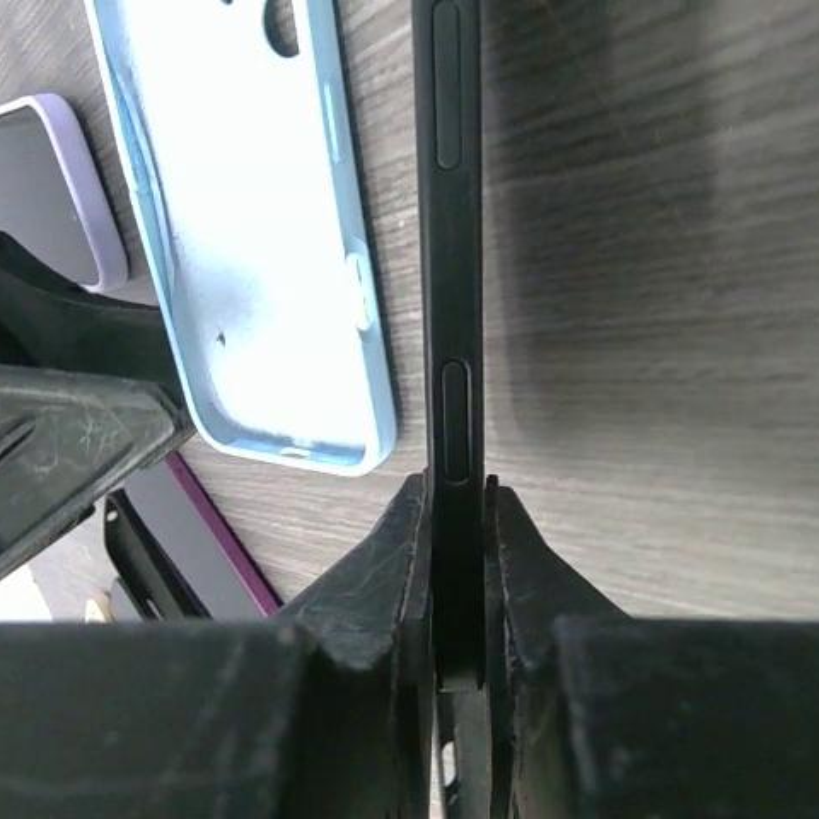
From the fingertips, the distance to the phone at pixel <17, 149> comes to 26.6 centimetres.
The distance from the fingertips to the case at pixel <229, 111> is 12.8 centimetres.
